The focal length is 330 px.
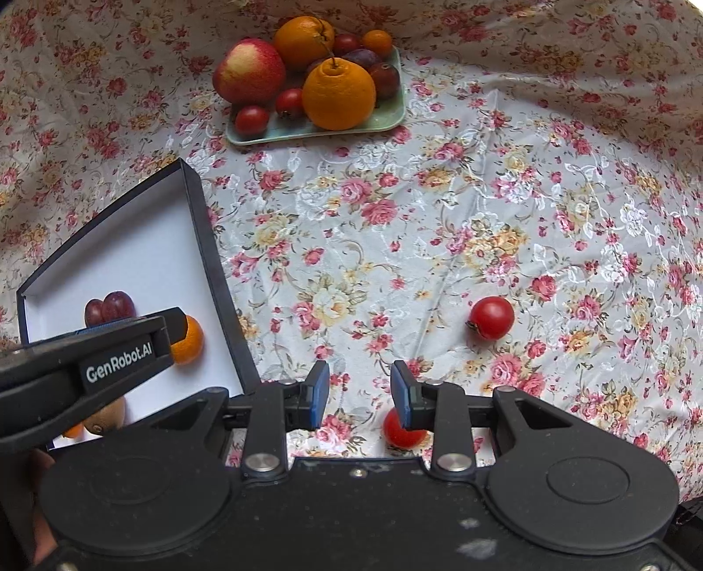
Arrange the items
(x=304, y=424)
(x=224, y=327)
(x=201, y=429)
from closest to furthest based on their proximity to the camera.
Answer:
(x=201, y=429) < (x=304, y=424) < (x=224, y=327)

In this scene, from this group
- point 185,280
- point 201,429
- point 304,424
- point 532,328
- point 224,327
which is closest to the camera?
point 201,429

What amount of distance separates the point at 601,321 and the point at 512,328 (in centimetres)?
9.7

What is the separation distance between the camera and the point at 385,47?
0.284m

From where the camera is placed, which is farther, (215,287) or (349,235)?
(349,235)

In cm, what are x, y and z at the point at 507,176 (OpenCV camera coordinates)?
(13.6, -10.5, 27.2)

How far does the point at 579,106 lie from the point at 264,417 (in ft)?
1.389

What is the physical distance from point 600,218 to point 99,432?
52.6cm

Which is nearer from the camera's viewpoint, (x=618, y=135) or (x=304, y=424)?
(x=304, y=424)

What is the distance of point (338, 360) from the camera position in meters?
0.253

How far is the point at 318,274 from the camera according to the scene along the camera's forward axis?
26.7 centimetres

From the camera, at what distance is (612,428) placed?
22.0 centimetres

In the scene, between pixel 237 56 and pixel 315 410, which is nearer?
pixel 315 410

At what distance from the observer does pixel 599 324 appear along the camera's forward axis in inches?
9.47

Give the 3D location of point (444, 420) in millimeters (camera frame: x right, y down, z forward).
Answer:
(20, 32, 73)

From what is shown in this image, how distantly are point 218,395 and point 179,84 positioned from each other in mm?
401

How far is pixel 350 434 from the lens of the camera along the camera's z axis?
242 millimetres

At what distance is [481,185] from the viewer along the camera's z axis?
10.62 inches

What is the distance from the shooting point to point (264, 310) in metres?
0.264

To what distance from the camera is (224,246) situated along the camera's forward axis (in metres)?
0.278

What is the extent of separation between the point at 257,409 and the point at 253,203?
0.245 m

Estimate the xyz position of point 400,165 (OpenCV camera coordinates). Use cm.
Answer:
(3.5, -11.1, 28.0)

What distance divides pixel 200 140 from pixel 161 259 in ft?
0.468
